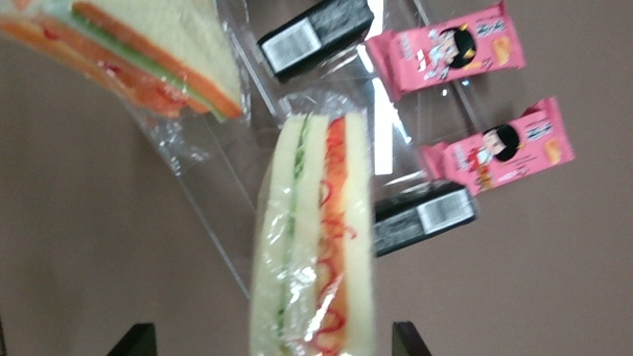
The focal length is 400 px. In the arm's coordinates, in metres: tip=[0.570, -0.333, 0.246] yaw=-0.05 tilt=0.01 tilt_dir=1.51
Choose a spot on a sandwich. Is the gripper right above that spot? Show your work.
Sandwich: pixel (311, 308)
Spot straight below the gripper: (278, 323)
Error right in the image ≈ 0.013 m
Error up in the image ≈ 0.003 m
Image right, in the arm's axes = (cos(yaw), sin(yaw)) = (cos(-0.05), sin(-0.05)) = (0.999, -0.050)
Image up, in the arm's axes = (-sin(yaw), cos(yaw)) = (0.050, 0.999)
Move = error right × image right + error up × image up = 0.013 × (0.999, -0.050) + 0.003 × (0.050, 0.999) = (0.013, 0.002) m
Goal = tip + move = (0.570, -0.333) + (0.013, 0.002) = (0.583, -0.331) m
Distance to move = √(0.013² + 0.002²) = 0.013 m
Lined up (within 0.02 m)? 0.013 < 0.02, so yes
